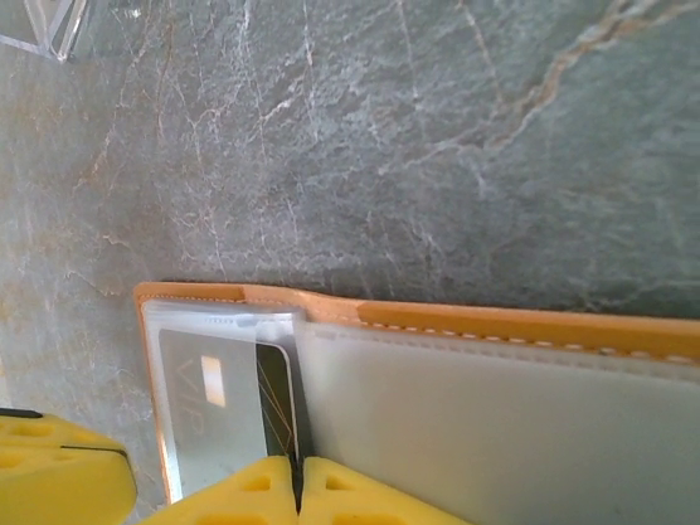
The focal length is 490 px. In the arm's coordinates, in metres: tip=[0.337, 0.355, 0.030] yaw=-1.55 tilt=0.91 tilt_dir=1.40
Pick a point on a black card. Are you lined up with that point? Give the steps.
Black card: pixel (277, 402)
Spot straight below the gripper: (343, 462)
Error right in the image ~ -0.011 m
Error up in the image ~ 0.012 m
Image right, in the arm's axes = (cos(yaw), sin(yaw)) = (cos(-1.55), sin(-1.55)) = (0.021, -1.000)
Image up, in the arm's axes = (-sin(yaw), cos(yaw)) = (1.000, 0.021)
Move = error right * image right + error up * image up = -0.011 * (0.021, -1.000) + 0.012 * (1.000, 0.021) = (0.012, 0.011) m
New position = tip + move = (0.337, 0.355) + (0.012, 0.011) = (0.349, 0.366) m
Length of the move = sqrt(0.012**2 + 0.011**2) = 0.016 m
Lined up (within 0.02 m)? 0.016 < 0.02, so yes
